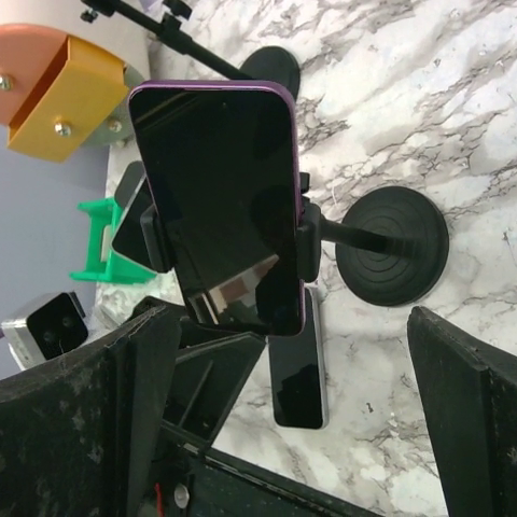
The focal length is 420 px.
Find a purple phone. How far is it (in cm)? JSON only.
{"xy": [215, 140], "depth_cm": 17.7}
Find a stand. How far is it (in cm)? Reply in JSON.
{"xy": [271, 64], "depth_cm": 50.7}
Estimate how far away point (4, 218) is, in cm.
71.3
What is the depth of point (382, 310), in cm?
39.9
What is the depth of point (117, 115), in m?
0.649
